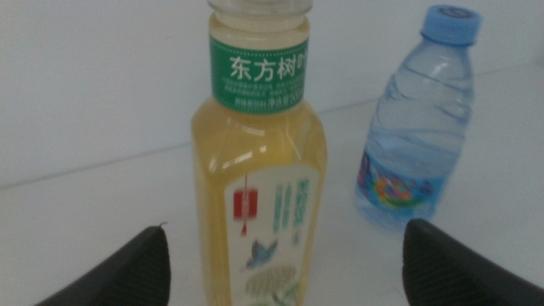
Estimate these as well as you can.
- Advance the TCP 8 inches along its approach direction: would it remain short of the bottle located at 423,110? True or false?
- False.
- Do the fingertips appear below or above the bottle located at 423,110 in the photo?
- Below.
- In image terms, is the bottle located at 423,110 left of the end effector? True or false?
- False.
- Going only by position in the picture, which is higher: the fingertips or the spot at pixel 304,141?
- The spot at pixel 304,141.
